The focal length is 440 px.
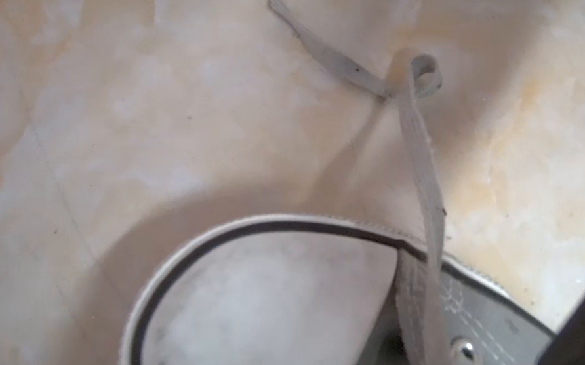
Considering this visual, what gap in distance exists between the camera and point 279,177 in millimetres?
166

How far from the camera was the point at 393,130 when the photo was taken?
171mm

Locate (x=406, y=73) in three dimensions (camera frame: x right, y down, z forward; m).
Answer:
(0.048, -0.043, 0.180)

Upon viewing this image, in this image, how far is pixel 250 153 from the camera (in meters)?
0.17

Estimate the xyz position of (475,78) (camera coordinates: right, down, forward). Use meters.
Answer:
(0.079, -0.042, 0.178)

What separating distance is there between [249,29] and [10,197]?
0.309 feet

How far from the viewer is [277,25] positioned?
188mm

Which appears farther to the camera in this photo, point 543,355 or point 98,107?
point 98,107

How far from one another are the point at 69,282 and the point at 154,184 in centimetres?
3.6

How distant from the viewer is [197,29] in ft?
0.61

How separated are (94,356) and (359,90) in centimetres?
12.0

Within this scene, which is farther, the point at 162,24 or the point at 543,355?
the point at 162,24

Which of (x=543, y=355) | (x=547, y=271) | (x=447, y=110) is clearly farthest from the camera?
(x=447, y=110)

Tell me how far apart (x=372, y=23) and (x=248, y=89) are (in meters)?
0.06

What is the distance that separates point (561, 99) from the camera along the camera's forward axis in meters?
0.17

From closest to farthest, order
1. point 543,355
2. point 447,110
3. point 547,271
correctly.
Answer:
point 543,355 → point 547,271 → point 447,110

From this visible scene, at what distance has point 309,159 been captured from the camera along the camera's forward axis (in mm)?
168

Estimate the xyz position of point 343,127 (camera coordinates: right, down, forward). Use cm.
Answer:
(2.1, -2.0, 17.2)

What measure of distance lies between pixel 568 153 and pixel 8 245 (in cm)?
20.0

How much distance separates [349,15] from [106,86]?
9.4 centimetres

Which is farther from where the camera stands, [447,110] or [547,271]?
[447,110]

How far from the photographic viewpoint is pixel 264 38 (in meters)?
0.19

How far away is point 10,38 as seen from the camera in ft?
0.61
